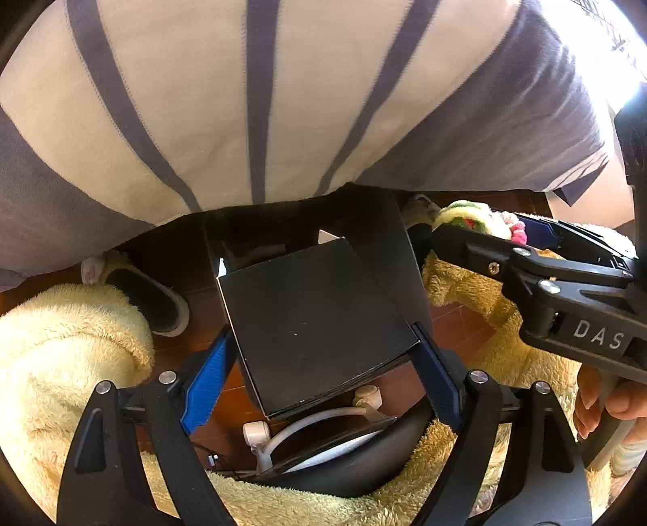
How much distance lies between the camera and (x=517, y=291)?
0.07 meters

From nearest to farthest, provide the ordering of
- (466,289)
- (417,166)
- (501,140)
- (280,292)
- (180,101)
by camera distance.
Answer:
(180,101)
(280,292)
(501,140)
(417,166)
(466,289)

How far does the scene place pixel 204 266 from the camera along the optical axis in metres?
0.39

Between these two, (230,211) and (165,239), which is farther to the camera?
(165,239)

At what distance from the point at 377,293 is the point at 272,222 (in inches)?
5.23

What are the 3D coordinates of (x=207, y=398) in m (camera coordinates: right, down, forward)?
(-0.043, 0.050, 0.074)

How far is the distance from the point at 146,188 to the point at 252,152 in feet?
0.22

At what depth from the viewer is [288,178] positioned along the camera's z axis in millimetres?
163

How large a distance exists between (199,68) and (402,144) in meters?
0.14

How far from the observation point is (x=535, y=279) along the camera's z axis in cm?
6.2

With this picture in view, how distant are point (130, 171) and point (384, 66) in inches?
4.89

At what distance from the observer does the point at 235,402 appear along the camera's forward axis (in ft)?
1.21

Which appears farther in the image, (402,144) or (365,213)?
(365,213)

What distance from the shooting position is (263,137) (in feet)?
0.36

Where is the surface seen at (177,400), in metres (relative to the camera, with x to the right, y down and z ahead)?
(-0.048, 0.045, 0.061)

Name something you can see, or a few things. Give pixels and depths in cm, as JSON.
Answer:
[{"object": "flat black box", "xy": [316, 320], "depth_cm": 10.3}]

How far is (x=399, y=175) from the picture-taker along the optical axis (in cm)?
21.8

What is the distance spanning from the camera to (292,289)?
11.2cm
